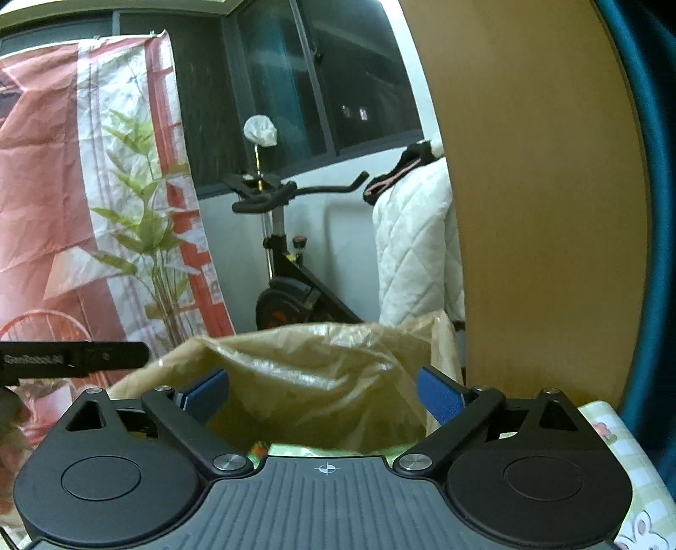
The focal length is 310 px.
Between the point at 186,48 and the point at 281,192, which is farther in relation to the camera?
the point at 186,48

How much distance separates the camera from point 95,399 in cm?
7.1

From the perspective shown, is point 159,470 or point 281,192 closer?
point 159,470

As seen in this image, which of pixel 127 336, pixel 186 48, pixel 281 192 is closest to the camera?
pixel 127 336

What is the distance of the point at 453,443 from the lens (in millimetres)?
61

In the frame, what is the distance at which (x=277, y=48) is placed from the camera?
1402 mm

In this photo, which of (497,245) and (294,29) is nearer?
(497,245)

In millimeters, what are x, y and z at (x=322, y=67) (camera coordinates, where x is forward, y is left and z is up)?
(1326, 7, 1153)

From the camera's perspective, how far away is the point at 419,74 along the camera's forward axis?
807mm

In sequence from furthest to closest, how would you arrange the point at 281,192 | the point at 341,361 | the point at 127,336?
the point at 281,192 > the point at 127,336 > the point at 341,361

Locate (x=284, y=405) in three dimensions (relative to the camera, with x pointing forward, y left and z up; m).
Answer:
(0.337, 0.043, -0.127)

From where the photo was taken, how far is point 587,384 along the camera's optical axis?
371 millimetres

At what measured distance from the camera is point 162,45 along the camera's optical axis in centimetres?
84.0

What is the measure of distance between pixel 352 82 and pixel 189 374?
1.481 metres

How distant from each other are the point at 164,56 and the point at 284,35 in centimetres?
83.5

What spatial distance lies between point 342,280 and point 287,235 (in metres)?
0.316

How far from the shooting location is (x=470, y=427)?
0.218ft

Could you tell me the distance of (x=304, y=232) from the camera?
139.6 centimetres

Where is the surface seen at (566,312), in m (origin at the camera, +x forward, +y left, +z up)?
(0.376, -0.370, -0.031)

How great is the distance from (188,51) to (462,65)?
1773mm

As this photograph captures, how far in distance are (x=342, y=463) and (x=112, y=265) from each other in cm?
102.9

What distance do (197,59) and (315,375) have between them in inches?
77.02

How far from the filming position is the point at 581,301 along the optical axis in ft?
1.166
